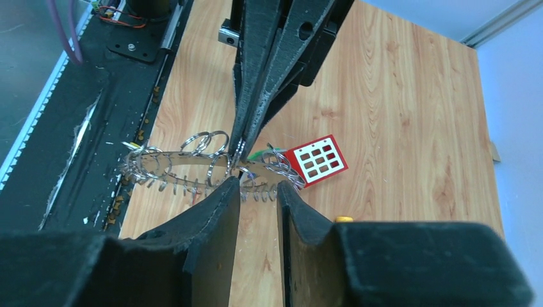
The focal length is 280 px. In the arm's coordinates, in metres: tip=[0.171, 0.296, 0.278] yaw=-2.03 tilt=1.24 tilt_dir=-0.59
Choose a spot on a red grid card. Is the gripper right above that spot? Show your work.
Red grid card: pixel (317, 160)
Going straight down, the gripper lands at: (199, 224)
Error right in the picture: about 0.171 m
Error up in the picture: about 0.100 m
Picture right, in the arm's axes = (cos(yaw), sin(yaw)) = (cos(-2.03), sin(-2.03)) = (-0.443, -0.896)
Picture up, in the arm's axes = (-sin(yaw), cos(yaw)) = (0.896, -0.443)
Move = error right * picture right + error up * picture up = 0.171 * (-0.443, -0.896) + 0.100 * (0.896, -0.443) = (0.014, -0.198) m
Goal = tip + move = (0.171, 0.296) + (0.014, -0.198) = (0.185, 0.098) m
Distance to move = sqrt(0.014^2 + (-0.198)^2) = 0.198 m
Lined up (within 0.02 m)? 0.198 >= 0.02, so no
